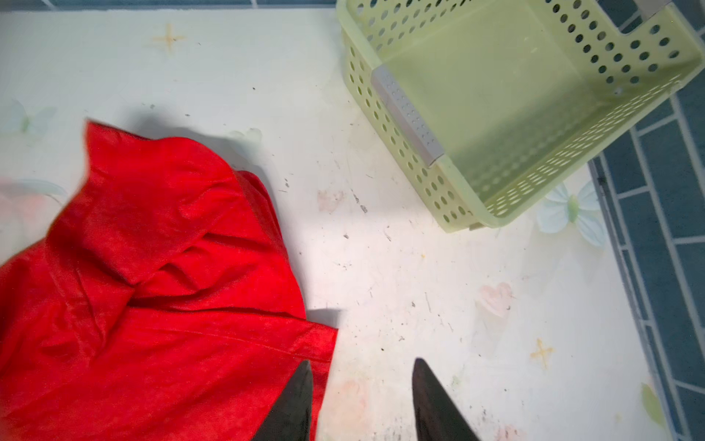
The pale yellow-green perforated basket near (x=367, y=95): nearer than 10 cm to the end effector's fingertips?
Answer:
no
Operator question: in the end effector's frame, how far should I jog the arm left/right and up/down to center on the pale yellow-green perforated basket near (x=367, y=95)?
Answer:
1.0 cm to the right and 8.7 cm up
